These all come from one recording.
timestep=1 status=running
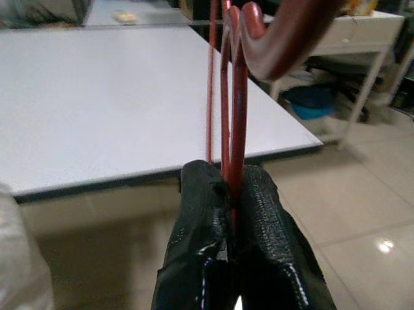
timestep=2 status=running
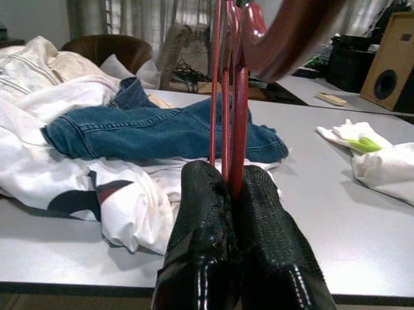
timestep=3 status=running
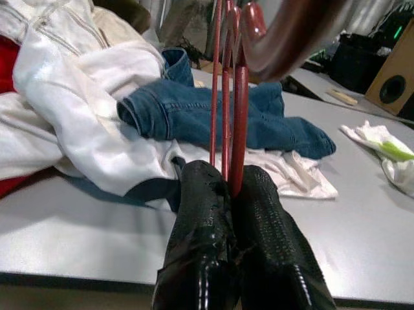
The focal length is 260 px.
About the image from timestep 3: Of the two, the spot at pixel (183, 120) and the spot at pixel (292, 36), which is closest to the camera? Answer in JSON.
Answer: {"answer": "spot at pixel (292, 36)"}
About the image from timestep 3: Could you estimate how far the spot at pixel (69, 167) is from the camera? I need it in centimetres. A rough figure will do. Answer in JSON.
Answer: {"answer_cm": 26}
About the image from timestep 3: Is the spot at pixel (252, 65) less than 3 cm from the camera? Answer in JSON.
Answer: {"answer": false}
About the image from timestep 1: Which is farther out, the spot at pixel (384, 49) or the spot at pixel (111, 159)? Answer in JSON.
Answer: {"answer": "spot at pixel (384, 49)"}
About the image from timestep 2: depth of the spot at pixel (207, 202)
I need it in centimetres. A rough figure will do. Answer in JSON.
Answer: {"answer_cm": 7}
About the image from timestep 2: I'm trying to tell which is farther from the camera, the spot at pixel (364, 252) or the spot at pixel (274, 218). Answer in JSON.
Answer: {"answer": "spot at pixel (364, 252)"}
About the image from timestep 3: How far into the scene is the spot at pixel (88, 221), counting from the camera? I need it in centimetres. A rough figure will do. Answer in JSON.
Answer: {"answer_cm": 24}
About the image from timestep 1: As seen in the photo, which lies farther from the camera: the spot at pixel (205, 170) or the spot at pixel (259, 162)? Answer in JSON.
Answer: {"answer": "spot at pixel (259, 162)"}
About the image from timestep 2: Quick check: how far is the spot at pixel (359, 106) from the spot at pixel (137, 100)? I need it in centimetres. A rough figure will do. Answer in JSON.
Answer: {"answer_cm": 84}
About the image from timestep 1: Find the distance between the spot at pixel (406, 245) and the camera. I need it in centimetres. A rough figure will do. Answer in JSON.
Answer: {"answer_cm": 102}
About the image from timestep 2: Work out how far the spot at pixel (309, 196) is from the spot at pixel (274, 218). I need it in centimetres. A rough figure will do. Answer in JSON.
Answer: {"answer_cm": 37}
